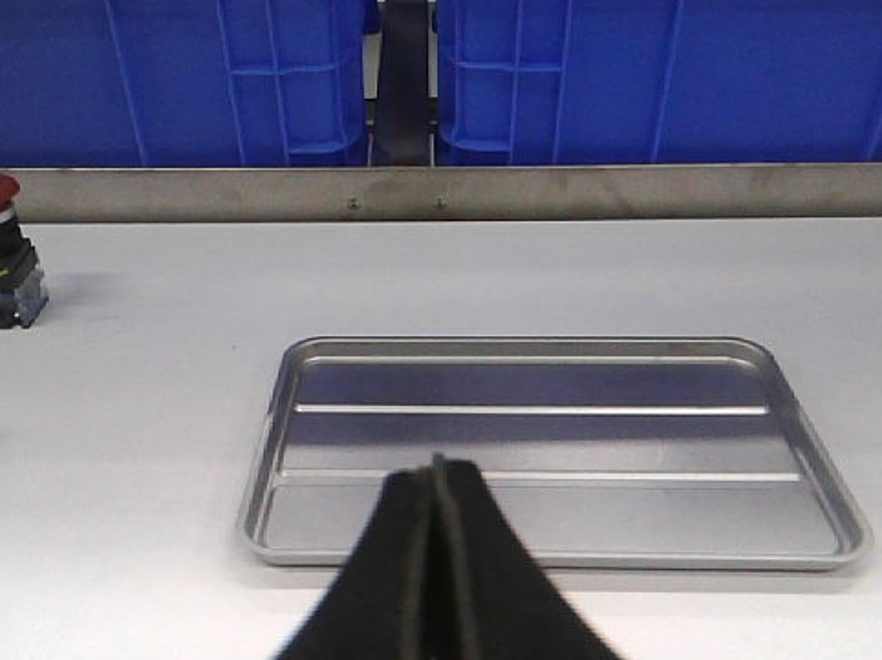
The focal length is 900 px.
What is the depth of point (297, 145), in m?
0.587
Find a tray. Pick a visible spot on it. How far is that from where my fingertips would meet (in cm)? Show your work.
Where the fingertips would meet: at (440, 535), depth ≈ 11.7 cm
Tray: at (628, 454), depth ≈ 38.8 cm
Ahead = object depth - fingertip depth = 38.8 - 11.7 = 27.1 cm
Right of the fingertips ≈ 8.8 cm
Down from the fingertips ≈ 4.0 cm
Total distance = √(ahead² + right² + down²) = √(27.1² + 8.8² + 4.0²) = 28.8 cm
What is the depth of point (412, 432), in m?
0.403
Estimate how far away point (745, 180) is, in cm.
58.3
